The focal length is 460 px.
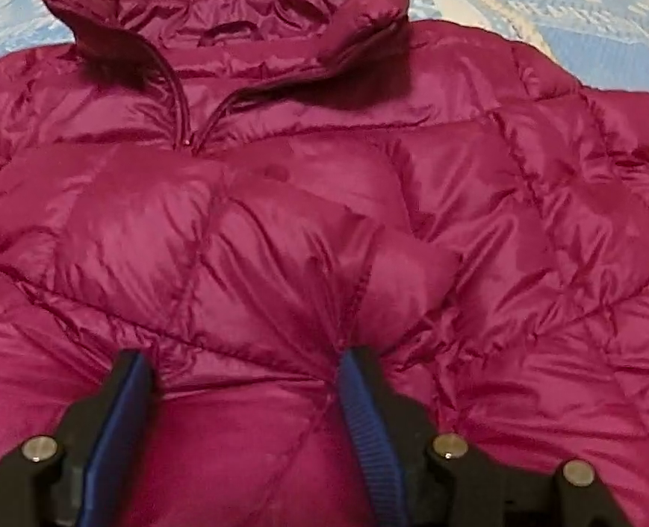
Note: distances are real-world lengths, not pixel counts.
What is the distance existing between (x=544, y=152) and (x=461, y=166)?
0.04 m

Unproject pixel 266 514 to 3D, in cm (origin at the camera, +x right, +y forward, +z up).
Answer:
(-1.0, 8.8, -5.4)

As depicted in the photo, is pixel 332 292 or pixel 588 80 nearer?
pixel 332 292

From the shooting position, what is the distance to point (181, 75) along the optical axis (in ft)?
0.73

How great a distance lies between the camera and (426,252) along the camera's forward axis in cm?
12.7

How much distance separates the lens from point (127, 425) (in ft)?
0.28

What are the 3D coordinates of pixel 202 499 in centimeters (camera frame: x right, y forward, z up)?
(-2.4, 8.7, -5.1)

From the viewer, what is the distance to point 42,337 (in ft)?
0.36

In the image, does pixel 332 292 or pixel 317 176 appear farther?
pixel 317 176

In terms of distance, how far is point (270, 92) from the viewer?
19.5 centimetres

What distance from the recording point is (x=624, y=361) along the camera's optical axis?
107mm

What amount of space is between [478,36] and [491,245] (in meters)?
0.15

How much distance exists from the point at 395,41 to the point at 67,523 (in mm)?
205

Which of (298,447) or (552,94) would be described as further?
(552,94)

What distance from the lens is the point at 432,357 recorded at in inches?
4.79

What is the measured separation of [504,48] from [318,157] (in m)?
0.14

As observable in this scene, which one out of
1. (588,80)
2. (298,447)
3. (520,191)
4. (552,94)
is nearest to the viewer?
(298,447)

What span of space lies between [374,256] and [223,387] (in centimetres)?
5.3

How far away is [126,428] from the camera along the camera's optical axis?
0.281ft

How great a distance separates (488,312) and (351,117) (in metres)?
0.10

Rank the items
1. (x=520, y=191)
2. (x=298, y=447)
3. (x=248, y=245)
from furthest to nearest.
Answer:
(x=520, y=191)
(x=248, y=245)
(x=298, y=447)

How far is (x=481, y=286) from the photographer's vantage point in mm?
127

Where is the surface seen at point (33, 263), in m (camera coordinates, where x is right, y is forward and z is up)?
(-0.090, 0.123, -0.001)
